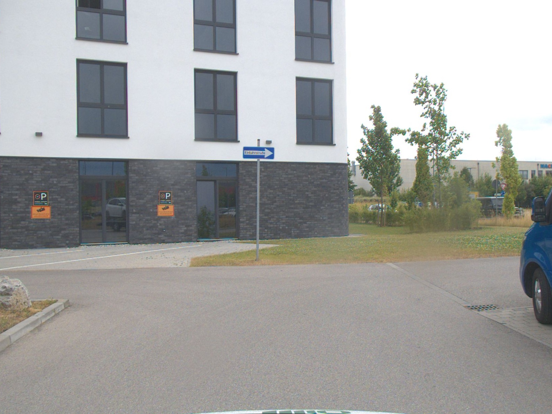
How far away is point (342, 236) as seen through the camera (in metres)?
22.4

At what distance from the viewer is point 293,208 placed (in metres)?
22.0

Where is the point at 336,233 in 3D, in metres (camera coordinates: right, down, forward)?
(2.46, 1.01, 22.73)

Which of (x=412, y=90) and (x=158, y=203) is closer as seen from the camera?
(x=158, y=203)

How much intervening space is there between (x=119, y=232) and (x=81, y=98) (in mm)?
4624

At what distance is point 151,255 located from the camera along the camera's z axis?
15983 millimetres

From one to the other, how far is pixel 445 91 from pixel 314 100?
6.75 metres

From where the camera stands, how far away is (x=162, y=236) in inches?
791

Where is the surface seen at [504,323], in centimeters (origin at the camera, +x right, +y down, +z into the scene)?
(296, 144, 723)

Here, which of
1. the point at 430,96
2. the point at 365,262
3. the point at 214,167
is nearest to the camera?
the point at 365,262

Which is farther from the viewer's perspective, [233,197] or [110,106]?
[233,197]

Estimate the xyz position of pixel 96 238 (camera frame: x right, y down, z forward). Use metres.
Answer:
(-6.33, 1.07, 19.66)

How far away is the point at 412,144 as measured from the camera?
27.1 meters

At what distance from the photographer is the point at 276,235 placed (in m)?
21.8

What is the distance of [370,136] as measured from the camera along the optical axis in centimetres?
3186

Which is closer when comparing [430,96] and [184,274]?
[184,274]

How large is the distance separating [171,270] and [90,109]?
9.47m

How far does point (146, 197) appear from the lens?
19872 millimetres

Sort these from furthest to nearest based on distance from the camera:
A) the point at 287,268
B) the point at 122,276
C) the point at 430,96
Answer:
the point at 430,96
the point at 287,268
the point at 122,276

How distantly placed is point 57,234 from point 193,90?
22.4 ft

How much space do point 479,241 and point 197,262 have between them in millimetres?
8794

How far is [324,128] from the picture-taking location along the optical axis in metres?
23.0

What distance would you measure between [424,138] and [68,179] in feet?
49.8
